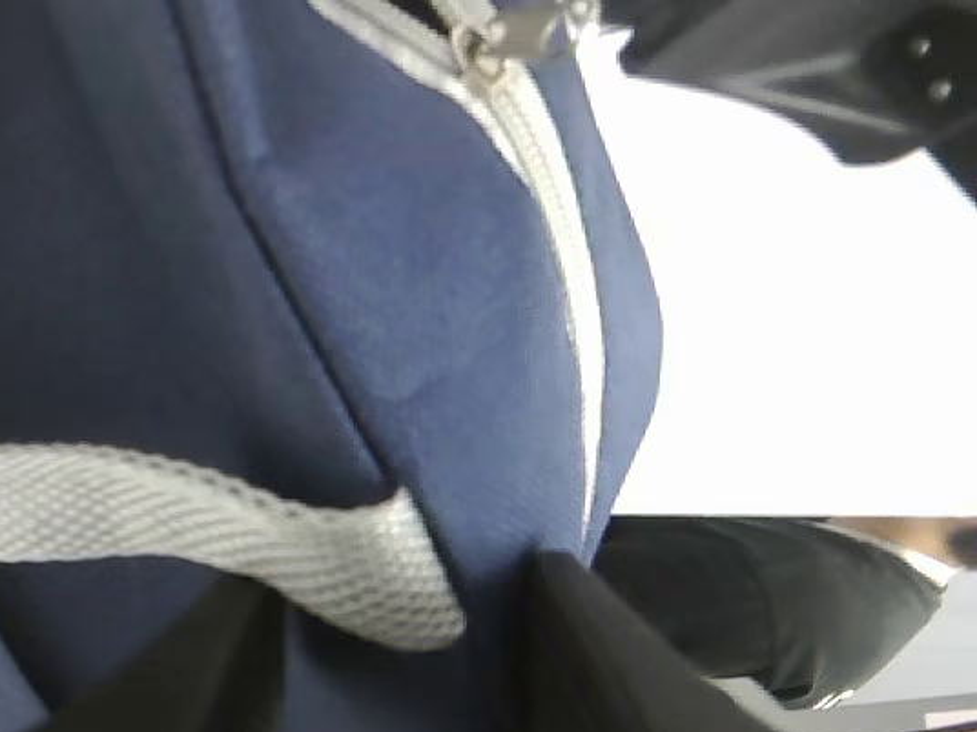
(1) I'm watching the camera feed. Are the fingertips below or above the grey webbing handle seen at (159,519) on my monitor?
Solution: below
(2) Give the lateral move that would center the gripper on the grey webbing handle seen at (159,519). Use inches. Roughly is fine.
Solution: 1 inch to the left
